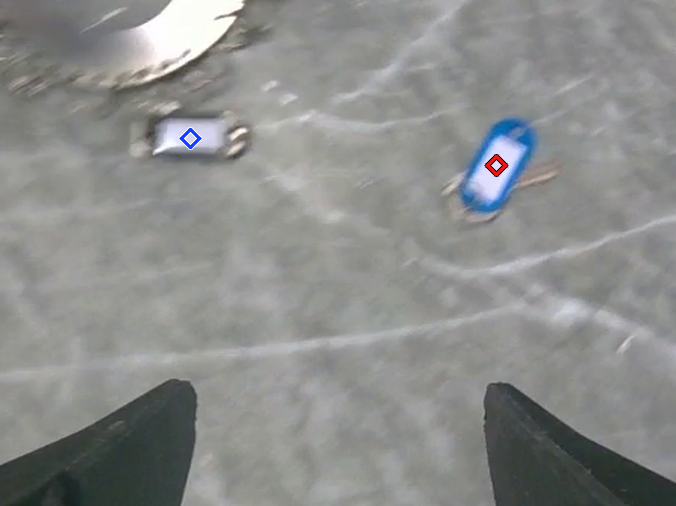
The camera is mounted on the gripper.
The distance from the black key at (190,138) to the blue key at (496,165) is 0.14 metres.
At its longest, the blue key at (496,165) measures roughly 0.05 metres.
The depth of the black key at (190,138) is 0.31 metres.
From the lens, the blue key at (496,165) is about 0.31 metres away.
